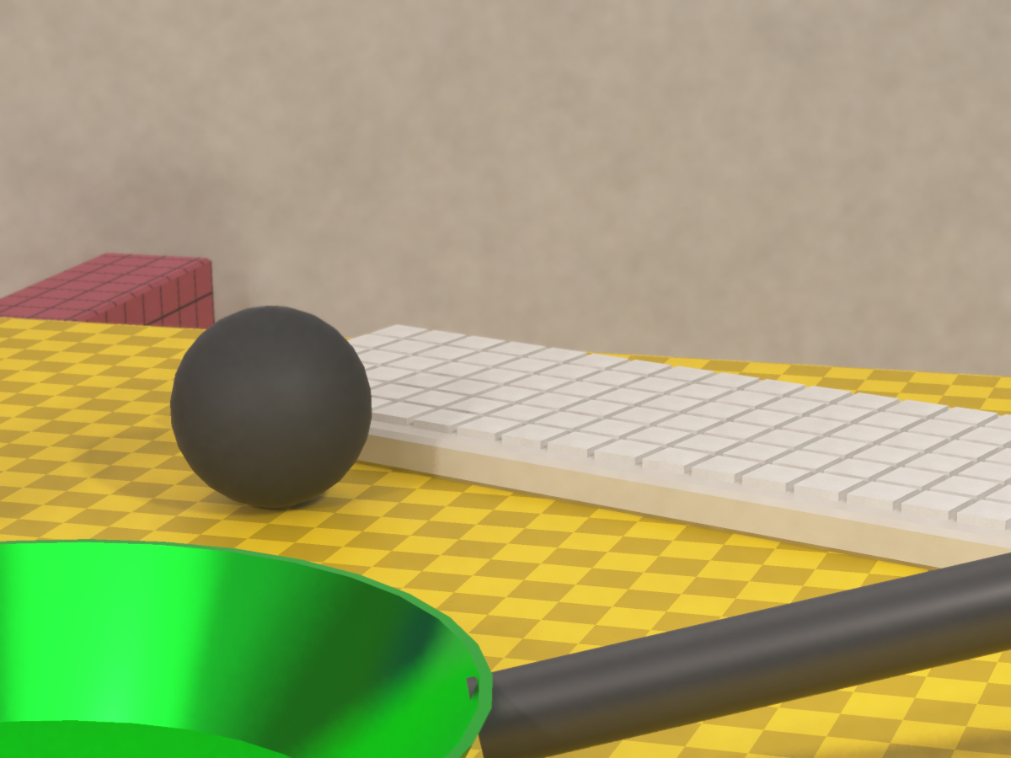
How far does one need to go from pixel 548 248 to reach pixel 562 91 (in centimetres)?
17.6

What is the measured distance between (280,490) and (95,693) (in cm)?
18.1

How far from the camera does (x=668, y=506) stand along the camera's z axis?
0.882 metres

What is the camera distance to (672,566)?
0.841m

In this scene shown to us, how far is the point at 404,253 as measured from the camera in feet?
9.934

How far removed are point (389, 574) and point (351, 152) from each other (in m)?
2.185

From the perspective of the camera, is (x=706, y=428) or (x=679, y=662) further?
(x=706, y=428)

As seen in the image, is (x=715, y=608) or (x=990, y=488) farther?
(x=990, y=488)

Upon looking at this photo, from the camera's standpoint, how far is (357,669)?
681mm

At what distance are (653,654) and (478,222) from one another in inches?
95.03

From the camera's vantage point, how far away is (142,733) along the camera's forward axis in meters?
0.706

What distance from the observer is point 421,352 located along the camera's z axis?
1049mm

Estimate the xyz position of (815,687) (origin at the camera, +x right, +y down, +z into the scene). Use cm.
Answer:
(7.0, 7.0, 62.3)

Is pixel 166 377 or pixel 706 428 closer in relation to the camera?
pixel 706 428

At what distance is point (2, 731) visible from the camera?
27.92 inches

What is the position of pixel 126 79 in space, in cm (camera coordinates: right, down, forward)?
(-41.1, -32.5, 297.0)

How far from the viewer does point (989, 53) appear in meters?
2.995

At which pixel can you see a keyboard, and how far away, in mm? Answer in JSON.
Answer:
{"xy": [693, 445], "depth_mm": 909}
